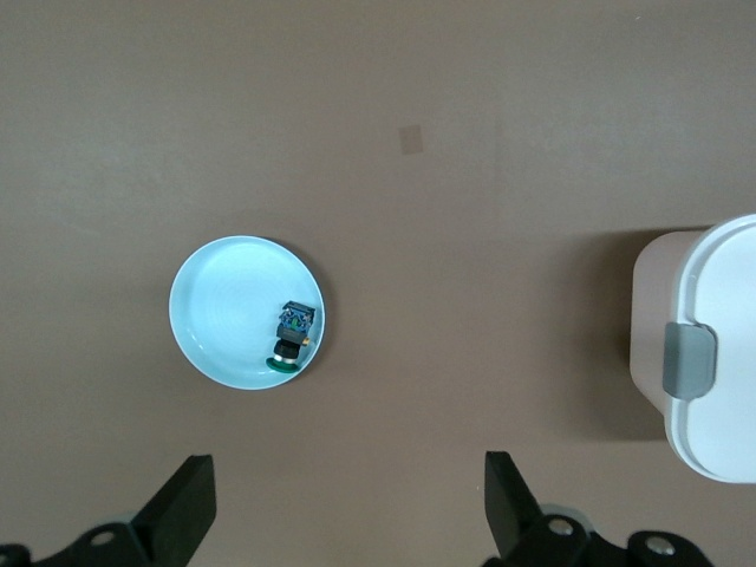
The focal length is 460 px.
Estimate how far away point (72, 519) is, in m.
0.619
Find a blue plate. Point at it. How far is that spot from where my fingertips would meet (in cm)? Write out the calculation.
Where the fingertips would meet: pixel (353, 461), depth: about 16.4 cm
Blue plate: pixel (232, 288), depth: about 54.6 cm
Forward = object depth - fingertip depth = 54.6 - 16.4 = 38.2 cm
Right of the fingertips: about -16.8 cm
Down from the fingertips: about -6.2 cm
Straight-line distance = sqrt(forward^2 + right^2 + down^2) = sqrt(38.2^2 + (-16.8)^2 + (-6.2)^2) = 42.2 cm
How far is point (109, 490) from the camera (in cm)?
60.8
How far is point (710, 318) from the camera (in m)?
0.374
